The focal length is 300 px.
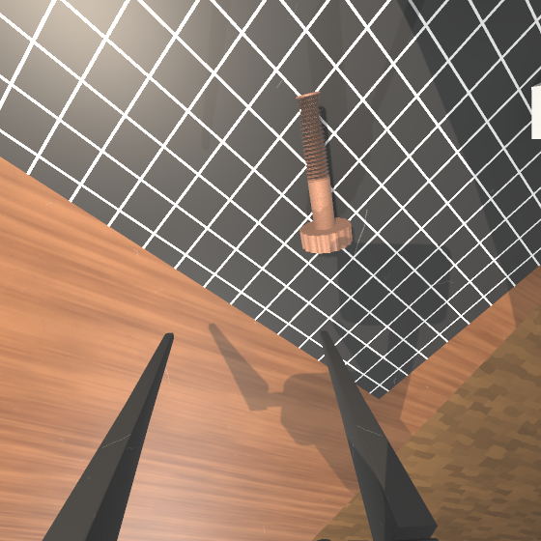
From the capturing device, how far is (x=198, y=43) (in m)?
0.137

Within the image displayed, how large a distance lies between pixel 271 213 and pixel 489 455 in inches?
107.74

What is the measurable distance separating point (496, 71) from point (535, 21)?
26 mm

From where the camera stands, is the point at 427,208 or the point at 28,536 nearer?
the point at 427,208

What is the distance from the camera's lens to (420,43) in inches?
5.87

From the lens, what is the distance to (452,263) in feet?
0.684

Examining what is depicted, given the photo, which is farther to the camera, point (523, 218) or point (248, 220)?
point (523, 218)

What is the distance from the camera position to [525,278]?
0.736 ft

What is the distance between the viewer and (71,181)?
6.03 inches

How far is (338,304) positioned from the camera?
210mm

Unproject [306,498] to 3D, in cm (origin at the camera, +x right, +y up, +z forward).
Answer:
(3.8, -23.8, 30.9)

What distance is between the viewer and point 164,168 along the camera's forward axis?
0.157 meters

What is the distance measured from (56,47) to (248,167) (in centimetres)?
9.8

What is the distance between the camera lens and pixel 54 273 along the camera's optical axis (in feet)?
0.567

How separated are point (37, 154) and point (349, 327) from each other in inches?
8.40

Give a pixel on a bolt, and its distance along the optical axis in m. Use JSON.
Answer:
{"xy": [319, 186], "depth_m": 0.152}

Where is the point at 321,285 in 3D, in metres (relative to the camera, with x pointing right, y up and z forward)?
(0.034, -0.010, 0.201)

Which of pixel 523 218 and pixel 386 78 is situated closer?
pixel 386 78
